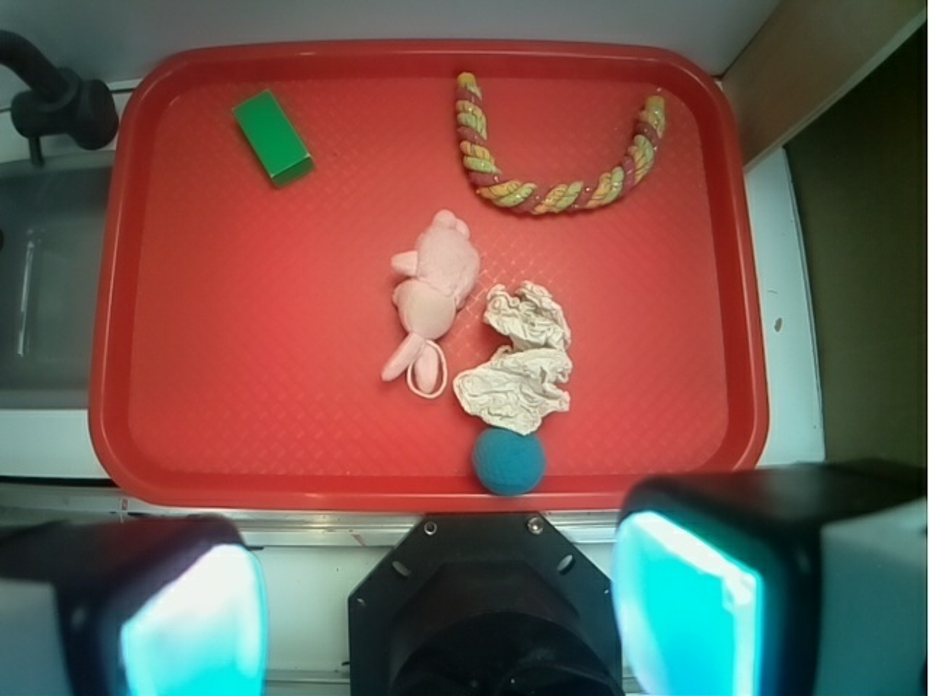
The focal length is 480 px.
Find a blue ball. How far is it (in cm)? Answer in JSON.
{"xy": [508, 463], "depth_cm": 25.5}
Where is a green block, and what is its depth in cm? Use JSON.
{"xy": [273, 138], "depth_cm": 29.7}
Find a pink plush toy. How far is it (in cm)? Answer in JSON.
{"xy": [431, 289], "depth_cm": 26.7}
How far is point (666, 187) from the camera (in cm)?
30.6
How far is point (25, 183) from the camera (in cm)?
31.0
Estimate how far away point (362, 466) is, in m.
0.281
